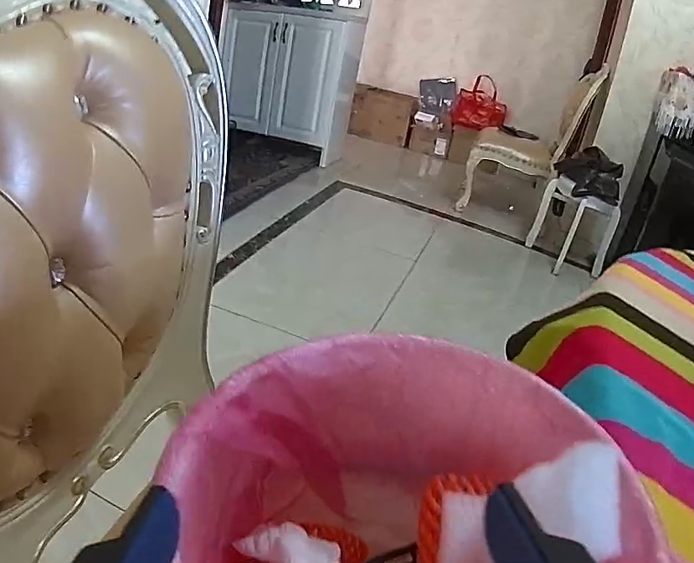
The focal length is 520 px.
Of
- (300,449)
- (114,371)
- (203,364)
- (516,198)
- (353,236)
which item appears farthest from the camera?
(516,198)

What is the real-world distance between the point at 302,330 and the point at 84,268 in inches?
51.99

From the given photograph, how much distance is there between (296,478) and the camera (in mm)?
302

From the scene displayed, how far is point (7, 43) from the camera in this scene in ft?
0.92

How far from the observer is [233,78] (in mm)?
3099

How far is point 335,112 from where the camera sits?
310.7cm

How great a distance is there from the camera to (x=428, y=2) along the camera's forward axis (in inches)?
146.06

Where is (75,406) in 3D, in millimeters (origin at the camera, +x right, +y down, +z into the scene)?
(-228, 98, 381)

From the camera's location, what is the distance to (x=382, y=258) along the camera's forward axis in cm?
222.2

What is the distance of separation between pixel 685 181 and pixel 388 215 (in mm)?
1512

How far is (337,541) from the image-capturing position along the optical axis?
0.32 meters

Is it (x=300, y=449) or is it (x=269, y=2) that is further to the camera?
(x=269, y=2)

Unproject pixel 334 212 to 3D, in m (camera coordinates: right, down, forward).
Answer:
(-0.062, -0.353, 2.601)

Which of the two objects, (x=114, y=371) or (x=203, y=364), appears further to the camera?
(x=203, y=364)

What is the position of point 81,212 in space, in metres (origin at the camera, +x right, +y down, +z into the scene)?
(-0.193, -0.056, 0.343)

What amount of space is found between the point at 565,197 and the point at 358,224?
1041 millimetres

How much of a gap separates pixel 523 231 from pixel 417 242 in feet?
2.69

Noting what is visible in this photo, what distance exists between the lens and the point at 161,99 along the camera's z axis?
42.9 centimetres

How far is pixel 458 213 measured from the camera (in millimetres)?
2906

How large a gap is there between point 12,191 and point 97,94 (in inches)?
4.83

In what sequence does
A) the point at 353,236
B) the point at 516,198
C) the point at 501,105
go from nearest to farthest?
the point at 353,236 < the point at 516,198 < the point at 501,105

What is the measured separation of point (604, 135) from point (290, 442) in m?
2.75

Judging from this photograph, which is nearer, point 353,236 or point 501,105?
point 353,236
